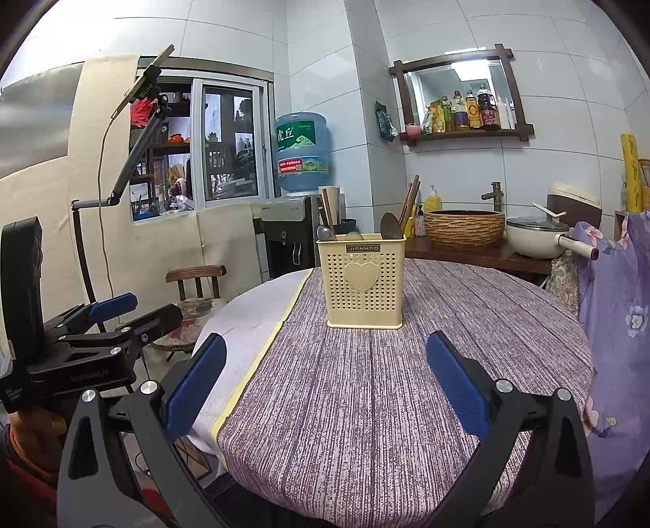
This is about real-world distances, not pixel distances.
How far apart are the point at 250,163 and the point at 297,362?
3.914ft

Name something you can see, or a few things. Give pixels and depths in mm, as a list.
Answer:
- round table (365,397): 258 mm
- cream perforated utensil holder (362,282): 399 mm

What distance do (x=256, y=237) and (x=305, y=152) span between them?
494 millimetres

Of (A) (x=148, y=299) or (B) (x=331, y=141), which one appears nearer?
(A) (x=148, y=299)

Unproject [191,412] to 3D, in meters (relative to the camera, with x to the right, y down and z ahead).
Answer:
(-0.050, 0.056, 0.072)

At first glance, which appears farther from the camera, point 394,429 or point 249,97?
point 249,97

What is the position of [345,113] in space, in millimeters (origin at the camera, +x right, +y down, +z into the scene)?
(100, -738, 1077)

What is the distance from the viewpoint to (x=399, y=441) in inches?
7.43

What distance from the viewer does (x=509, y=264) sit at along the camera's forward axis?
710 mm

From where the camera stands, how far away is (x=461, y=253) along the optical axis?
2.792 ft

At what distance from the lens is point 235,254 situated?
116.6cm

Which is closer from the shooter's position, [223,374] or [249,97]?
[223,374]

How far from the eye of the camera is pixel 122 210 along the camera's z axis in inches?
29.16

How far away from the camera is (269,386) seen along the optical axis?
0.288 metres

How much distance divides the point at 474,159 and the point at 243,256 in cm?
130.5

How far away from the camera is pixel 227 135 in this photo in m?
1.140

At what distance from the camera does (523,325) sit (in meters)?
0.332

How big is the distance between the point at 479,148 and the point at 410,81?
23.01 inches
